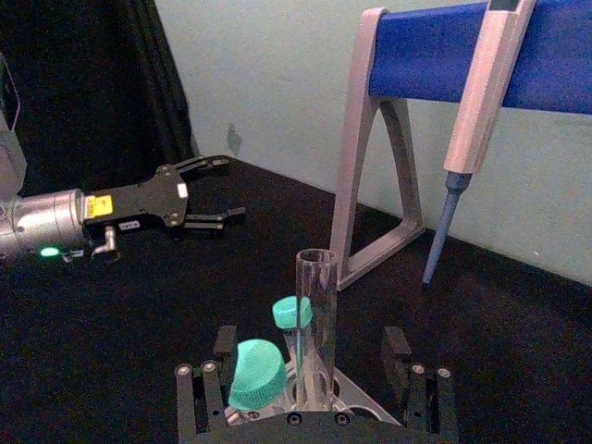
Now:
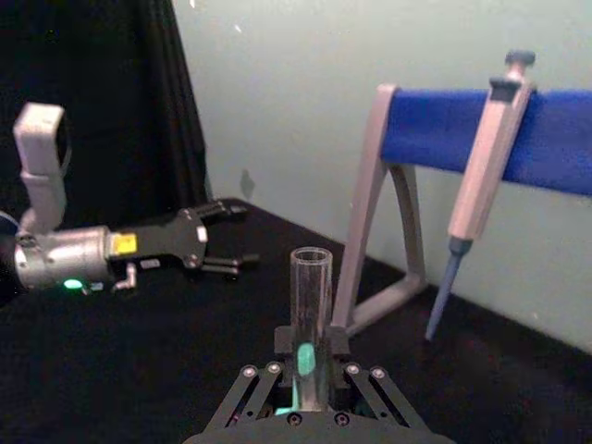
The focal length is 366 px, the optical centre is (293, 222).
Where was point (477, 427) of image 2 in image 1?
[477, 369]
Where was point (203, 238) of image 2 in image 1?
[183, 194]
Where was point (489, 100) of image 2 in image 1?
[489, 11]
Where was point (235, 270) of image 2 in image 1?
[220, 226]
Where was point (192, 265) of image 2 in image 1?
[174, 223]
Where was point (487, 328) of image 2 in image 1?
[485, 270]
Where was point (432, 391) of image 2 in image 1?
[430, 336]
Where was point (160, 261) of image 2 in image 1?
[140, 222]
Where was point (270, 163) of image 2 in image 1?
[254, 113]
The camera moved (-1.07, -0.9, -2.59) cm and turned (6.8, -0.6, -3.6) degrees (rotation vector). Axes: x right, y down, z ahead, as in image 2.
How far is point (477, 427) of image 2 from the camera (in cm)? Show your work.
Same point in image 1: (477, 369)
Lens distortion: small
Corrected for the turn = (477, 369) rotated by (-6.8, 0.6, 3.6) degrees = (481, 436)
Shift in y = 436 - 427 = 9 px, too small to triangulate
Estimated depth ~ 31.0 cm
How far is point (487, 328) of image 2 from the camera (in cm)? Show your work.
Same point in image 1: (485, 270)
Lens distortion: small
Corrected for the turn = (485, 270) rotated by (-6.8, 0.6, 3.6) degrees = (490, 328)
Shift in x = 490 - 487 = 3 px, too small to triangulate
Estimated depth ~ 42.0 cm
